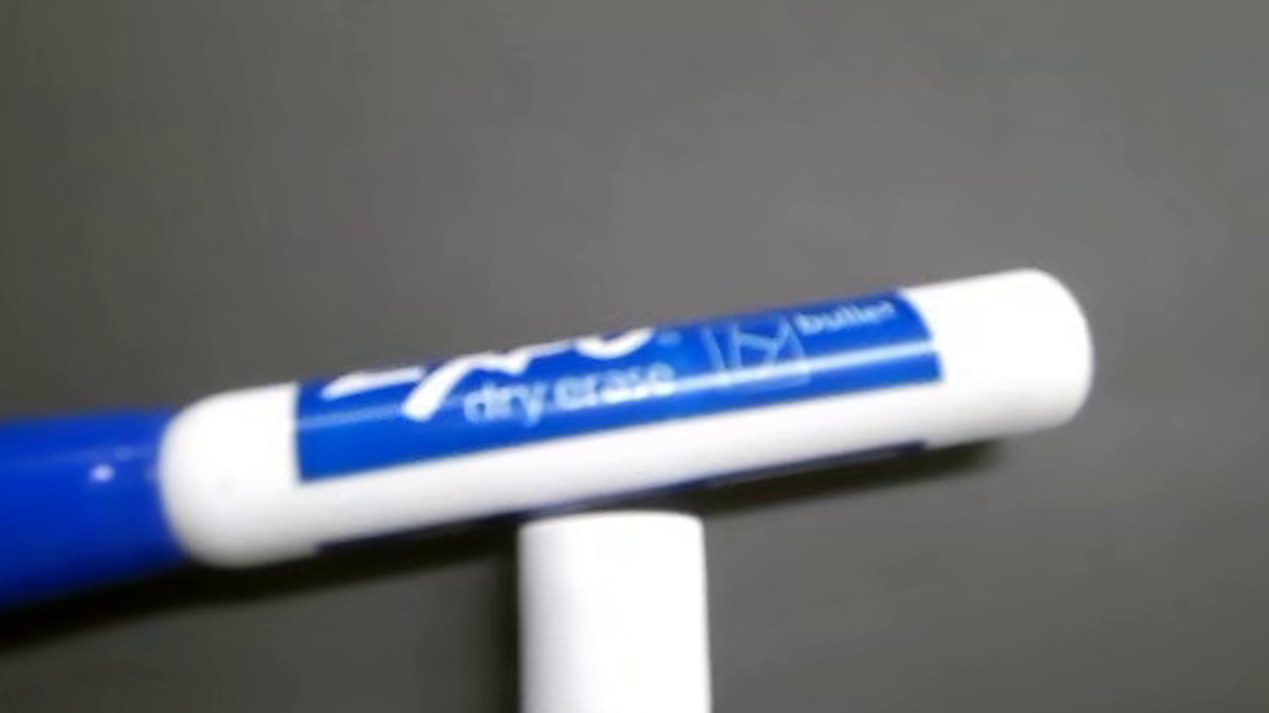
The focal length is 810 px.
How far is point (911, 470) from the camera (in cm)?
10.1
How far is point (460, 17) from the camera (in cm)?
11.3
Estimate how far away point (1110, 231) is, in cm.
11.3
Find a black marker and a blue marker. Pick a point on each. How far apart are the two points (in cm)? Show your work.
Black marker: at (608, 669), depth ~ 7.3 cm
Blue marker: at (594, 411), depth ~ 7.9 cm
Offset in the image plane ~ 2.3 cm
Depth offset = 7.9 - 7.3 = 0.6 cm
Straight-line distance = sqrt(offset in the image plane**2 + depth offset**2) = sqrt(2.3**2 + 0.6**2) = 2.4 cm
